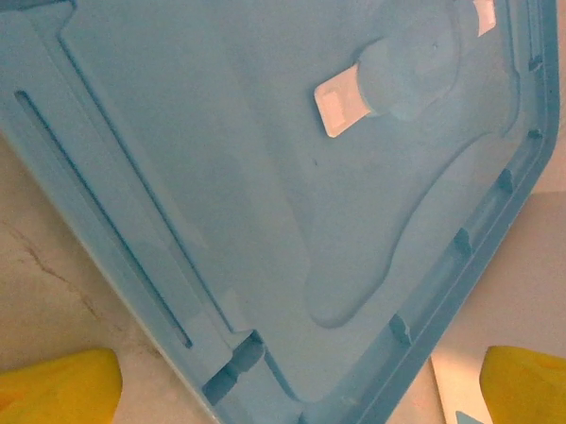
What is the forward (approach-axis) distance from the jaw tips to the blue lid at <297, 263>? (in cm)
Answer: 4.5
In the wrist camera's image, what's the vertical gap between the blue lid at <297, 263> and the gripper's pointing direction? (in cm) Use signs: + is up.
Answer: +0.3
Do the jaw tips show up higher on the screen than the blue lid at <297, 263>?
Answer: no
